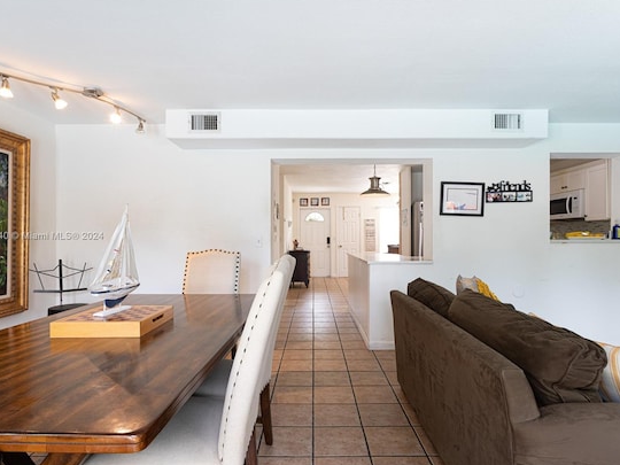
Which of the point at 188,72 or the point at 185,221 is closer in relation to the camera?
the point at 188,72

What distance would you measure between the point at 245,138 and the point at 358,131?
1066mm

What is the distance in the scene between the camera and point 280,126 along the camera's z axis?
3.22m

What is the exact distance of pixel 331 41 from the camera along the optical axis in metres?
2.06

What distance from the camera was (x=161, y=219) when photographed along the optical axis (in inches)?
146

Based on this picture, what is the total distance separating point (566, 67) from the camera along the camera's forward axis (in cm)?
232

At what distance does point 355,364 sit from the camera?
3.07 meters

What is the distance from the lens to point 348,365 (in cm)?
305

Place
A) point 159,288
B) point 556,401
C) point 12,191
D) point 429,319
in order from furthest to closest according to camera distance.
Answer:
1. point 159,288
2. point 12,191
3. point 429,319
4. point 556,401

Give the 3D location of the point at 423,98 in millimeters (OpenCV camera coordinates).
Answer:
(963, -1140, 2899)

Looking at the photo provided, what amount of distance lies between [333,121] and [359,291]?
2.08 m

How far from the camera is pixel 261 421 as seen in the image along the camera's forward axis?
1.94 metres

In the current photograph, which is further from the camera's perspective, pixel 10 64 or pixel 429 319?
pixel 10 64

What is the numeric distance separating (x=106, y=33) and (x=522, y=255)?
3959 millimetres

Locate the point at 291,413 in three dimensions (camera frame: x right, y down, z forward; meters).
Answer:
(-0.12, 1.18, 2.23)

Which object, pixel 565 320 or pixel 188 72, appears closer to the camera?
pixel 188 72

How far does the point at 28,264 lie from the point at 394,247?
697 centimetres

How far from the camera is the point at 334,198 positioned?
30.2ft

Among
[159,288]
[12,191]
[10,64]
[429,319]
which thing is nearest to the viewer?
[429,319]

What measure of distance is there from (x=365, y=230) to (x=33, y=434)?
28.5 feet

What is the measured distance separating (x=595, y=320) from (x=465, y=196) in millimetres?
1884

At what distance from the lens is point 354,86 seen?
2676 mm

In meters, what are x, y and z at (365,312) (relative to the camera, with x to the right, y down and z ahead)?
(0.61, 0.88, 3.72)
